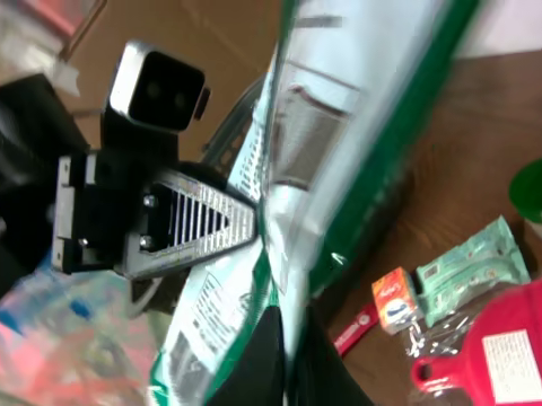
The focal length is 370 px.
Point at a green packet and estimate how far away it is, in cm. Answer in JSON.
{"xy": [482, 263], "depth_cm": 40.8}
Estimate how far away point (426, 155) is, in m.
0.641
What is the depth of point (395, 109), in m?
0.075
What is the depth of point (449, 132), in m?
0.625
